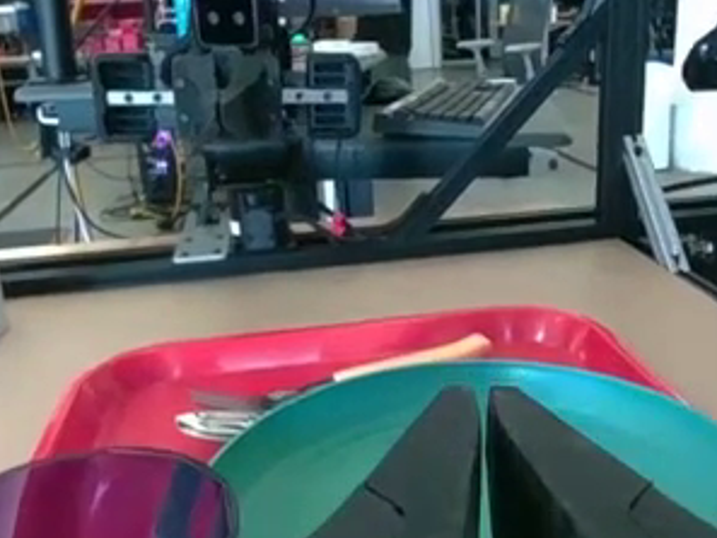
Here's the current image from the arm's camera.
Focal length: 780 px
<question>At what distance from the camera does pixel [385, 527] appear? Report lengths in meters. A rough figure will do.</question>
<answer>Estimated at 0.06 meters.</answer>
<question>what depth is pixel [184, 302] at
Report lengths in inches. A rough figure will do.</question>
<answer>Somewhere near 28 inches.</answer>
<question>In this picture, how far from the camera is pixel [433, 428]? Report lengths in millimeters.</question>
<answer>Somewhere near 89 millimeters.</answer>
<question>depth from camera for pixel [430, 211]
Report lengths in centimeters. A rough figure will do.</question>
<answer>80 centimeters from the camera.</answer>
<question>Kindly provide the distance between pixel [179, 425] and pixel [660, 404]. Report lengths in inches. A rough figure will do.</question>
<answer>~11 inches</answer>
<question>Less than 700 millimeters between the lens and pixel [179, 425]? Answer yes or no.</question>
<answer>Yes.</answer>
